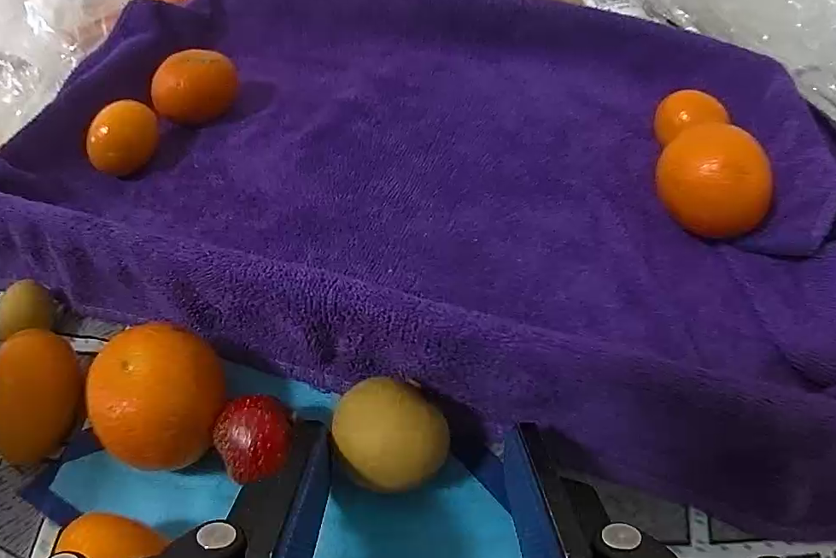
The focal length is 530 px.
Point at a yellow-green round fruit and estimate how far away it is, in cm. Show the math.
Position in the image: (390, 436)
Endpoints: (346, 392), (431, 478)
Size in the image = sqrt((431 - 346)^2 + (478 - 392)^2) = 121 px
Real size: about 2.7 cm
Depth = focal length * real size / size in the image = 530 * 2.7 / 121 = 11.8 cm
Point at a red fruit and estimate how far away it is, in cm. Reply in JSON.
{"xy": [253, 431], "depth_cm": 11.4}
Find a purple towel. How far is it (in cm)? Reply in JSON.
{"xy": [423, 189], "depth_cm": 18.3}
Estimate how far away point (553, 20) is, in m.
0.229
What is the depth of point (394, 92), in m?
0.227
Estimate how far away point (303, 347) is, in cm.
12.8
